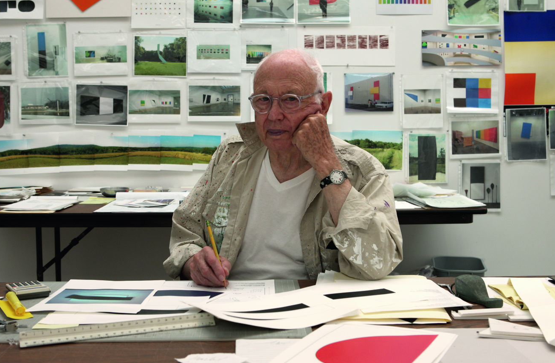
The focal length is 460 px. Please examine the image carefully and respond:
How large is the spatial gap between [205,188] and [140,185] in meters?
1.38

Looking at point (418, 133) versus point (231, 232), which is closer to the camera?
point (231, 232)

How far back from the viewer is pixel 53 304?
92 centimetres

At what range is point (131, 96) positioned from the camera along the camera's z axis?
2607 mm

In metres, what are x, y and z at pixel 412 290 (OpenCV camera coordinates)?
(0.29, 0.24, 0.99)

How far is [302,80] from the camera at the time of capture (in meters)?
1.31

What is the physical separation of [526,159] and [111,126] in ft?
7.91

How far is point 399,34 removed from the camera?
2580 mm

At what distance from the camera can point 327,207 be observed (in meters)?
1.33

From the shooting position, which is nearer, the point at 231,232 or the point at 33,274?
the point at 231,232

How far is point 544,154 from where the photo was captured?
8.67ft

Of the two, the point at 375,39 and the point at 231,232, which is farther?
the point at 375,39

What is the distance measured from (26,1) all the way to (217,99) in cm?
118

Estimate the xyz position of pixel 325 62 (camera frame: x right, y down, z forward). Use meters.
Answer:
(0.27, -0.67, 2.58)

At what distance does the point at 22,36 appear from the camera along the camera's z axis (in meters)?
2.58

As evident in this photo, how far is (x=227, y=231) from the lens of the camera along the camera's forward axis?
1.35 m

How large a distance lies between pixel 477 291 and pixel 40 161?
2.48 m

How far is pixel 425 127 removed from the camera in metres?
2.62

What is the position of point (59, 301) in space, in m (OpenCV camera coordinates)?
(-0.44, 0.24, 0.94)

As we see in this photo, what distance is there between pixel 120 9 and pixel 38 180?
1.08 m

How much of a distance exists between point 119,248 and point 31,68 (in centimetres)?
114
